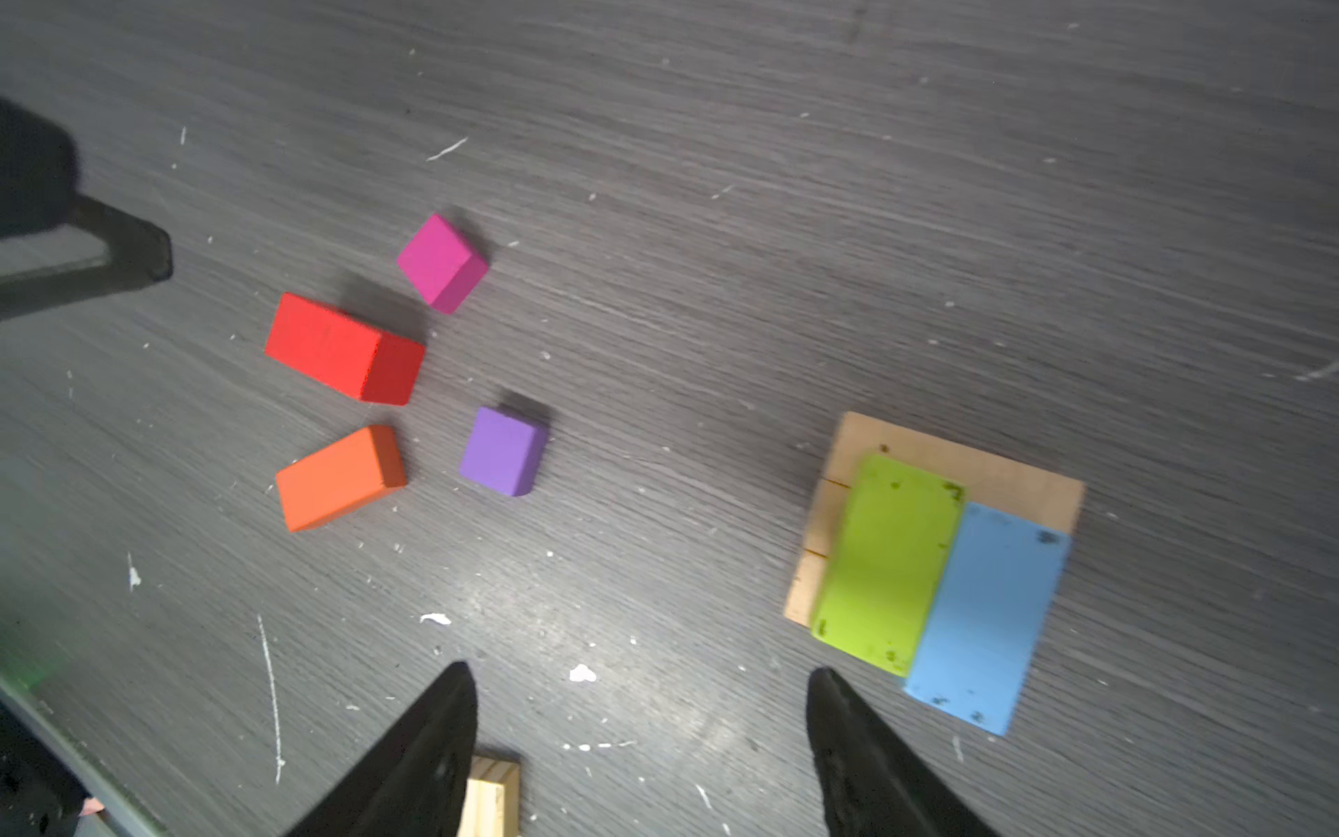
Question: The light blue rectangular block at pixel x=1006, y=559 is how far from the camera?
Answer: 5.5 inches

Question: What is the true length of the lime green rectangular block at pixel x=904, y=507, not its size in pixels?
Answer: 2.3 inches

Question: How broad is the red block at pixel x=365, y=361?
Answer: 1.2 inches

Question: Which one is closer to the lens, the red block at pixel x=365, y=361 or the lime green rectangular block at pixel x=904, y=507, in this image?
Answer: the lime green rectangular block

